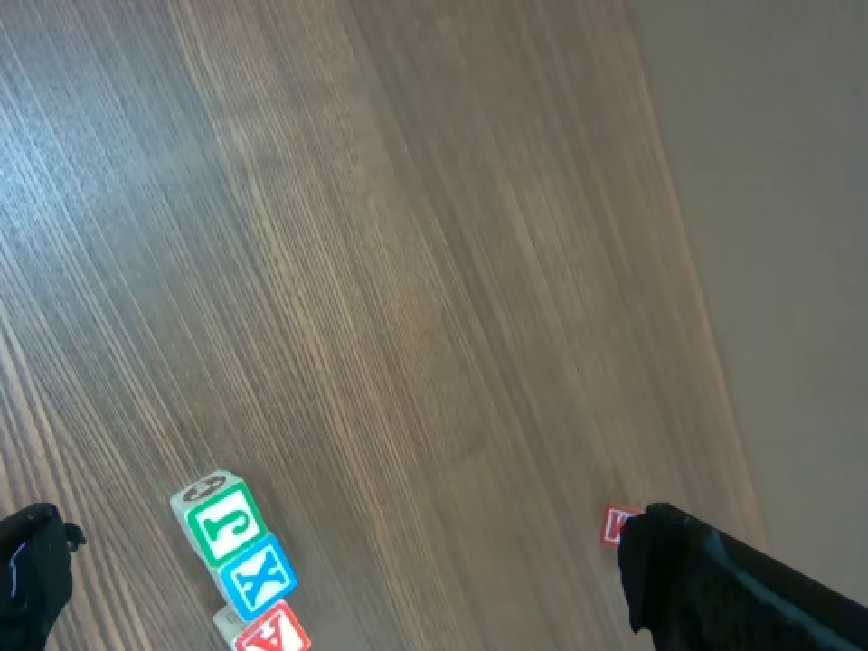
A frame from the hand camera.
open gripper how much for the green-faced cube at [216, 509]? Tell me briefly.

Around 1.2 in across.

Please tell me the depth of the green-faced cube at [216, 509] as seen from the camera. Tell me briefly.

It's 10.1 in away.

